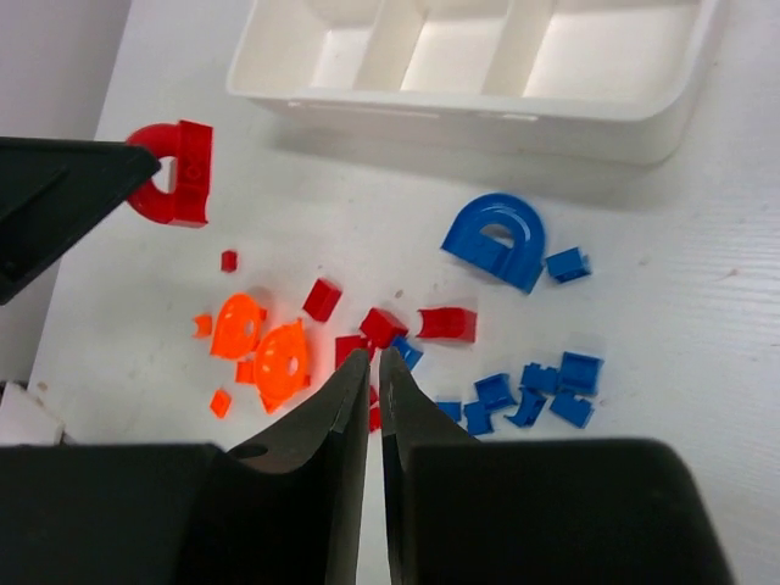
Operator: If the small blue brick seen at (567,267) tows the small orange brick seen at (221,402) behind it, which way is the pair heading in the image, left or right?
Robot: right
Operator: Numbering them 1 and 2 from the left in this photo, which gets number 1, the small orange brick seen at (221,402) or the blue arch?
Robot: the small orange brick
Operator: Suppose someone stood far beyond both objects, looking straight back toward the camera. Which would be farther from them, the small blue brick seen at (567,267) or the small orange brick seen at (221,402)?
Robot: the small blue brick
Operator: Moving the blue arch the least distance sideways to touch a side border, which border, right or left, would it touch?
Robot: right
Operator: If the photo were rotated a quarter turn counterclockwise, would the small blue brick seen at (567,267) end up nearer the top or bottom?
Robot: top
